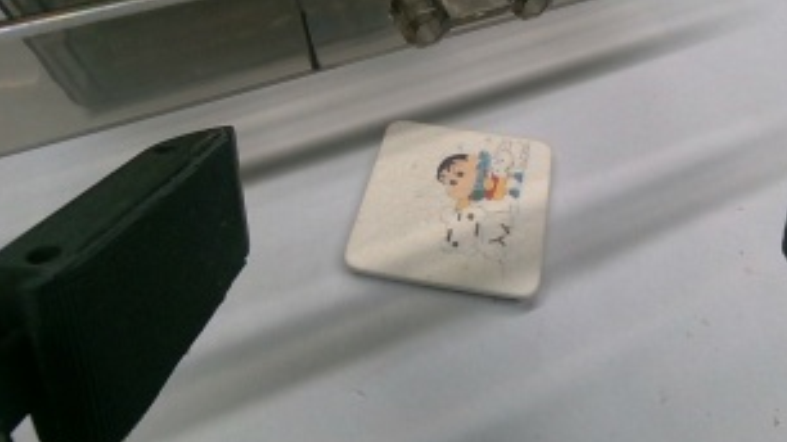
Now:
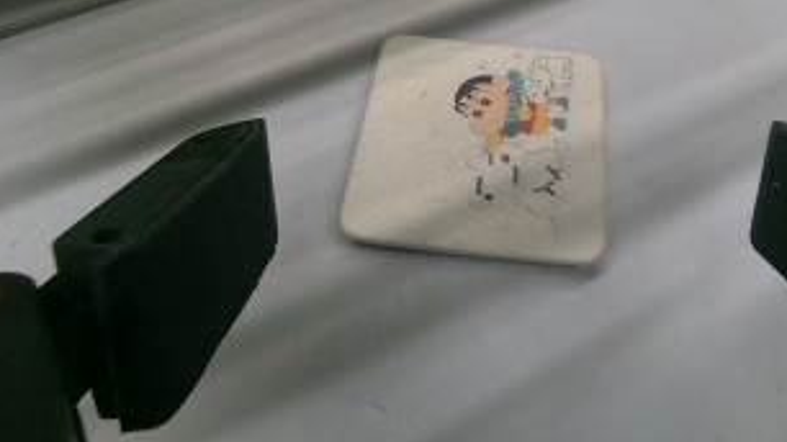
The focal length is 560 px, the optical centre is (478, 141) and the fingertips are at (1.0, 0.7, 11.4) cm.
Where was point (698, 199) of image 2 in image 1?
[615, 254]
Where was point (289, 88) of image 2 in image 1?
[314, 156]
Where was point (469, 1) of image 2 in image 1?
[456, 96]
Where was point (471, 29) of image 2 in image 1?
[456, 118]
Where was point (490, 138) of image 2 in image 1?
[460, 201]
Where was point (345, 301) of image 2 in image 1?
[343, 316]
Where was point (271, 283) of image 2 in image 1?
[287, 299]
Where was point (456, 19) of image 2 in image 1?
[445, 109]
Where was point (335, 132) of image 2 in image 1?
[346, 191]
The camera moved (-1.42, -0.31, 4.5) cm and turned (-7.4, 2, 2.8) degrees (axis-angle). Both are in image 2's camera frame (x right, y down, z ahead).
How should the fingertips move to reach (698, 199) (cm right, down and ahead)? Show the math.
In image 1: (615, 254)
Lens distortion: small
With the camera's turn undone = (615, 254) rotated by (7.4, -2, -2.8) degrees = (596, 174)
Disparity in x = 596 - 698 = -102 px
Pixels from centre = 596 - 478 = 118 px
Depth = (focal length × move right - pixels from centre × move ahead) / disparity = (560 × (-1.42) - 118 × 4.5) / (-102) = (-795.2 - 531) / (-102) = -1326.2 / (-102) = 13.0 cm
Right of the camera = (x - centre x) × depth / focal length = (698 - 478) × 13.0 / 560 = 5.1 cm
Down from the camera = (y - centre y) × depth / focal length = (199 - 141) × 13.0 / 560 = 1.3 cm
From the fingertips = (right, down, depth) - fingertips = (5.1, 1.3, 13.0) - (1.0, 0.7, 11.4) = (4.1, 0.6, 1.6) cm
Between the fingers? maybe
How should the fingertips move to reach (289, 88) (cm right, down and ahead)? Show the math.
In image 1: (314, 156)
Lens distortion: small
With the camera's turn undone = (314, 156) rotated by (7.4, -2, -2.8) degrees = (291, 92)
Disparity in y = 92 - 88 = 4 px, too small to triangulate
Depth by eye ≈ 14.7 cm
Right of the camera = (x - centre x) × depth / focal length = (289 - 478) × 14.7 / 560 = -5.0 cm
Down from the camera = (y - centre y) × depth / focal length = (88 - 141) × 14.7 / 560 = -1.4 cm
From the fingertips = (right, down, depth) - fingertips = (-5.0, -1.4, 14.7) - (1.0, 0.7, 11.4) = (-6.0, -2.1, 3.3) cm
Between the fingers? no
